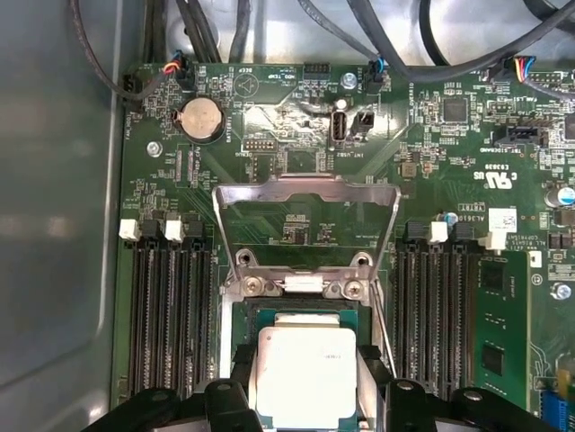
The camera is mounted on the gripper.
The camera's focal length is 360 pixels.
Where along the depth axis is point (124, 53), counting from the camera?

approx. 17.5 cm

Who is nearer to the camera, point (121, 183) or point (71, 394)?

point (71, 394)

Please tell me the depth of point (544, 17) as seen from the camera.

approx. 16.4 cm

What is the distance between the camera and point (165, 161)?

approx. 17.4 cm

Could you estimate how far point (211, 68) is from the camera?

approx. 17.7 cm

